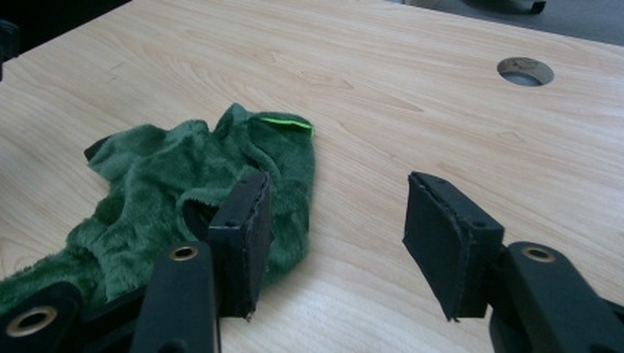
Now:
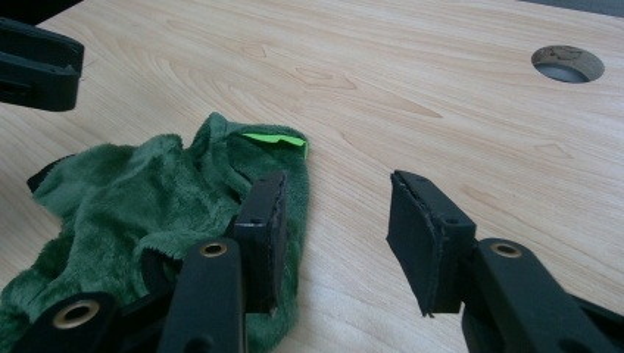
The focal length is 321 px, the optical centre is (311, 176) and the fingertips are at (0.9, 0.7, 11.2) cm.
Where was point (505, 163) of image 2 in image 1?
[473, 146]
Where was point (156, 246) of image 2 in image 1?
[196, 197]
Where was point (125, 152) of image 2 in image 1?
[161, 133]
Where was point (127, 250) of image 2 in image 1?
[170, 203]
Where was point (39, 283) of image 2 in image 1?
[99, 227]
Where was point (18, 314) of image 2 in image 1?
[80, 254]
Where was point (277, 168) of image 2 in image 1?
[289, 144]
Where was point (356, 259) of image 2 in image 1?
[353, 216]
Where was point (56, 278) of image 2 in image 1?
[114, 223]
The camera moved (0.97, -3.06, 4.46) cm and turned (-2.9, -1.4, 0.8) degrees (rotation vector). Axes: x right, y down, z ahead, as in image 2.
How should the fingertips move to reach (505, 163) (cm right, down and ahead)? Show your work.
Same point in image 1: (473, 146)
Lens distortion: small
Without the rotation = (473, 146) rotated by (2.9, 1.4, -0.8) degrees = (483, 127)
Parallax in y = 127 - 163 = -36 px
Pixels from centre = 127 - 176 = -49 px
Depth = (focal length · move down - pixels from centre · move ahead) / parallax = (321 · (-3.06) - (-49) · 4.46) / (-36) = (-982.26 - (-218.54)) / (-36) = -763.72 / (-36) = 21.2 cm
Right of the camera = (x - centre x) · depth / focal length = (505 - 311) · 21.2 / 321 = 12.8 cm
Down from the camera = (y - centre y) · depth / focal length = (163 - 176) · 21.2 / 321 = -0.9 cm
Offset = (right, down, depth) - fingertips = (12.8, -0.9, 21.2) - (0.9, 0.7, 11.2) = (11.9, -1.6, 10.0) cm
Between the fingers? no
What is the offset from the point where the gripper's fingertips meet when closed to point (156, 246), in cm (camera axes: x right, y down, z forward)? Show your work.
Same point in image 1: (196, 197)
Lens distortion: small
Without the rotation = (196, 197) rotated by (2.9, 1.4, -0.8) degrees = (205, 182)
Parallax in y = 182 - 246 = -64 px
Pixels from centre = 182 - 176 = 6 px
Depth = (focal length · move down - pixels from centre · move ahead) / parallax = (321 · (-3.06) - 6 · 4.46) / (-64) = (-982.26 - 26.76) / (-64) = -1009.02 / (-64) = 15.8 cm
Right of the camera = (x - centre x) · depth / focal length = (156 - 311) · 15.8 / 321 = -7.6 cm
Down from the camera = (y - centre y) · depth / focal length = (246 - 176) · 15.8 / 321 = 3.4 cm
Offset = (right, down, depth) - fingertips = (-7.6, 3.4, 15.8) - (0.9, 0.7, 11.2) = (-8.5, 2.7, 4.6) cm
Between the fingers? no
